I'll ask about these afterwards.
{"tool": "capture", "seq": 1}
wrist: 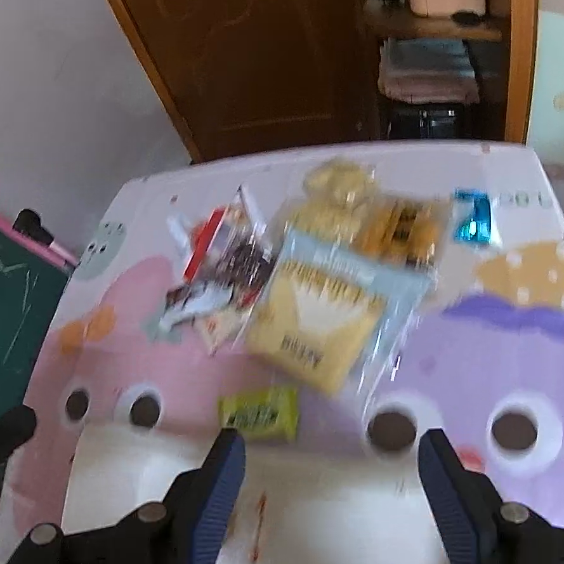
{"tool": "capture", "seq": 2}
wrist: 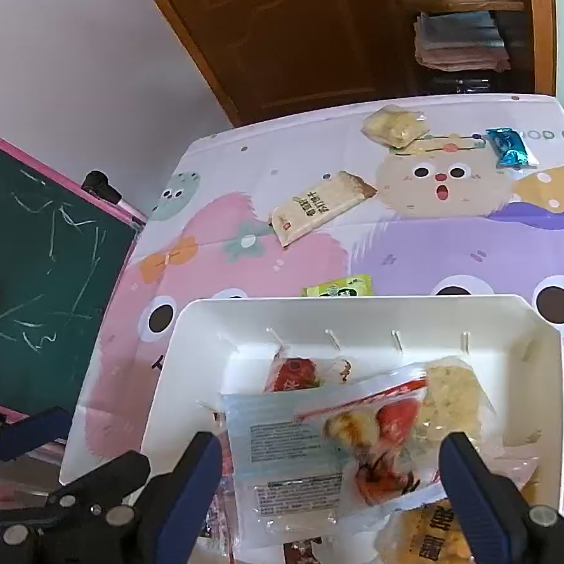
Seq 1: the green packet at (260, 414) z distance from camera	32 centimeters.
